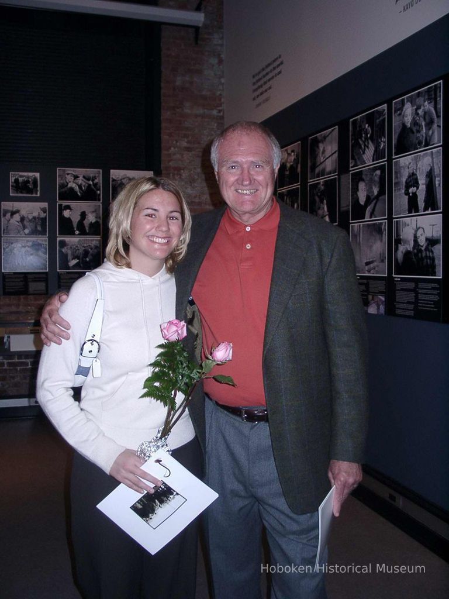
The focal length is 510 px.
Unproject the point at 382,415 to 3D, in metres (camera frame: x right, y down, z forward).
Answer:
(1.05, 0.77, 3.43)

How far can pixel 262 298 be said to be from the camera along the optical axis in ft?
6.00

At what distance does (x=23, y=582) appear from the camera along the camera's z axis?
9.11 feet

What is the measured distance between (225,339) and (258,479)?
52cm

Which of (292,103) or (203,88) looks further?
(203,88)

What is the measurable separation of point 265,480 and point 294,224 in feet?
3.05

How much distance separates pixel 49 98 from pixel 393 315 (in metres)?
4.67

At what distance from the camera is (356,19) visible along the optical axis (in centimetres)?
349

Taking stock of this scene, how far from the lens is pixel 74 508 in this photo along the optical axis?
1.67 meters

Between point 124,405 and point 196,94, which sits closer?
point 124,405

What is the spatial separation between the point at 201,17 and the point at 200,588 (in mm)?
5372

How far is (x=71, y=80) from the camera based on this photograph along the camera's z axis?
5.89m

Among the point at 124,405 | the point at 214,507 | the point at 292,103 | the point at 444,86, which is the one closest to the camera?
the point at 124,405

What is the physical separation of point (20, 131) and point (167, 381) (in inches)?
208

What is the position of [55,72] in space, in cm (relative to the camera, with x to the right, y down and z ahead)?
(-192, -259, 586)

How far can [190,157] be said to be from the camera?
19.9ft

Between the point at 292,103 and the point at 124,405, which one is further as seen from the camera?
the point at 292,103

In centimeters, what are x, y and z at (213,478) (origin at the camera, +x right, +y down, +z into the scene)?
(-4, 68, 194)

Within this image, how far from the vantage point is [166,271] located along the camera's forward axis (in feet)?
6.23

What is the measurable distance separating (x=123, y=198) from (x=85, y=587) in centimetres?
129

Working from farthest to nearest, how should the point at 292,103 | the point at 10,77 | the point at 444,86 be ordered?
the point at 10,77 → the point at 292,103 → the point at 444,86

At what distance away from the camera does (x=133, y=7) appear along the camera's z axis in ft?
17.3

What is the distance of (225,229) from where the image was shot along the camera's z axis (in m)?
2.06
